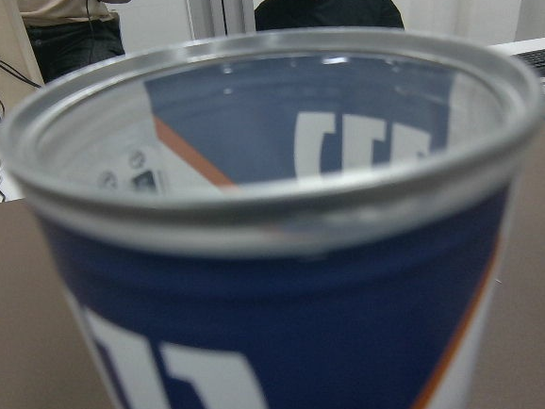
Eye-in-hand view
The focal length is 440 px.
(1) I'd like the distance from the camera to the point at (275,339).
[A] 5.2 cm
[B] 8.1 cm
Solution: B
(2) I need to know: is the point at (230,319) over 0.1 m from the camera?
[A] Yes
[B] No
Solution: B
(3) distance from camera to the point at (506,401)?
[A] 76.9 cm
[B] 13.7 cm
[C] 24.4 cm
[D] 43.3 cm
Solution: C
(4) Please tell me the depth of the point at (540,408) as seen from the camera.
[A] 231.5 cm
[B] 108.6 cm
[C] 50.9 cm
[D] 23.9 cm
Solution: D
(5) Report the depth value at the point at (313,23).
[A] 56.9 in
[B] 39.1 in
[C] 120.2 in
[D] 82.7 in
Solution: A
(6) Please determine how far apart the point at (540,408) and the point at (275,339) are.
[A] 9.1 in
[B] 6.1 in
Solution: A
